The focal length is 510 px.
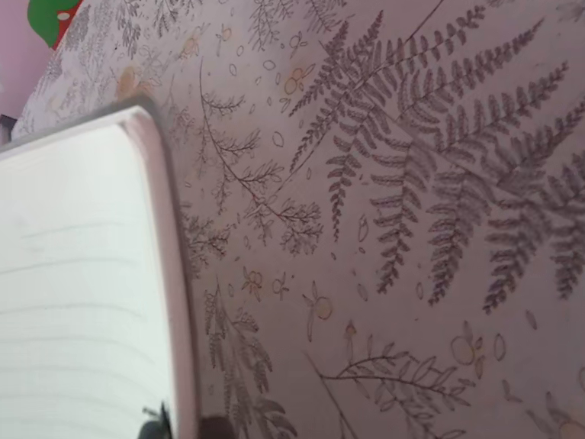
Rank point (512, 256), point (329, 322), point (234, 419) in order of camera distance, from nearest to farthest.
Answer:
point (512, 256) → point (329, 322) → point (234, 419)

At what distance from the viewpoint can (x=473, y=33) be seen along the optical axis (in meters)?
0.204

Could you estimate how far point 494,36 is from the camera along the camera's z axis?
19.8 cm

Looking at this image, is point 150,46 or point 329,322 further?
point 150,46

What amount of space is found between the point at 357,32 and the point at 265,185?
8.0cm

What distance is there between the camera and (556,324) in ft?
0.555

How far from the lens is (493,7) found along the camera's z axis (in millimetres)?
202

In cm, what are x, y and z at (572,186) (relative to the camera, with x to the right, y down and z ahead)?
(8.0, -1.1, 17.3)

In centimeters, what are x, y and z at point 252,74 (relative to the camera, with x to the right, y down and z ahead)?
(-2.4, -7.7, 28.8)

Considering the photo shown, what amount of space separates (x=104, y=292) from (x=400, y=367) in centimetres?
12.8

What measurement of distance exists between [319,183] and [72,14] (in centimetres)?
50.8

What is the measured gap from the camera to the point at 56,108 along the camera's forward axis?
50.5 centimetres

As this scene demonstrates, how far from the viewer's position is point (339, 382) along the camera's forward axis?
0.210 metres

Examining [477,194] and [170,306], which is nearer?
[170,306]

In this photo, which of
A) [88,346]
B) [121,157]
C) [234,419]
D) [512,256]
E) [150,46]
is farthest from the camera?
[150,46]

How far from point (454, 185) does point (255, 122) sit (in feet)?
0.382

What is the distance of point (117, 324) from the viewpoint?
0.097 m

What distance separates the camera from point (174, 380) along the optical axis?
87mm

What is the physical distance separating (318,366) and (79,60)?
41.1cm

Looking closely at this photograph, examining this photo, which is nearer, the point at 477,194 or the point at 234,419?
the point at 477,194

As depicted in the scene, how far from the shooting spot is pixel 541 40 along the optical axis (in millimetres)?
188

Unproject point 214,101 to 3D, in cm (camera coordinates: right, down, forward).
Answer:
(-4.9, -6.8, 30.9)
